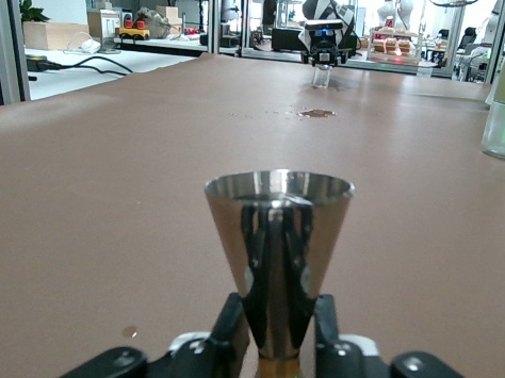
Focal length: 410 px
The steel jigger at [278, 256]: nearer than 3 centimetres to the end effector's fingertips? No.
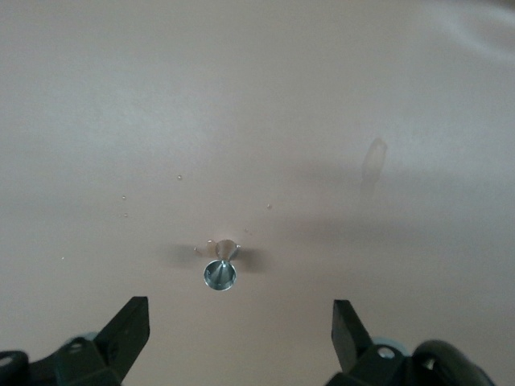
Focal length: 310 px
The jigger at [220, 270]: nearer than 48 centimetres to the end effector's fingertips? Yes.
